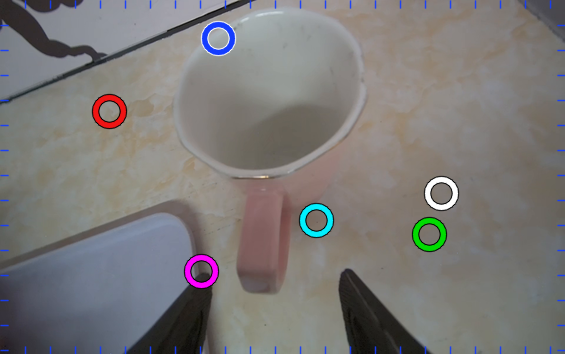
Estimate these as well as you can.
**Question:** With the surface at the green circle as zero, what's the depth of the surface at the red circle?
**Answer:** 0.10 m

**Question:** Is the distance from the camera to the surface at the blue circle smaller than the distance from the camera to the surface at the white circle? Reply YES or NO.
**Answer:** YES

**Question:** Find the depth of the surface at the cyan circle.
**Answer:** 0.18 m

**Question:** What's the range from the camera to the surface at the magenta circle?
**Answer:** 0.18 m

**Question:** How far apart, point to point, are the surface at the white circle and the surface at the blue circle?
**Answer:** 0.20 m

